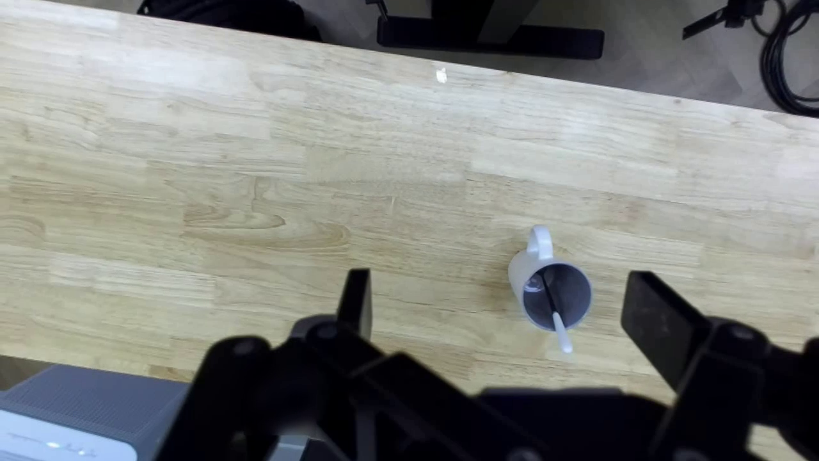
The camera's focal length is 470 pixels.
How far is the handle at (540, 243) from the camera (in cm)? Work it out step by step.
Actual span ≈ 4.2 cm
Edge pixels: (538, 259), (543, 226)
Apparent span = √((543 - 538)² + (259 - 226)²) = 33 px
Distance = focal length · actual span / apparent span = 470 · 4.2 / 33 = 59.8 cm
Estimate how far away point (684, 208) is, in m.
0.654
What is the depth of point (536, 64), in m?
1.300
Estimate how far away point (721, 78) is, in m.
1.292
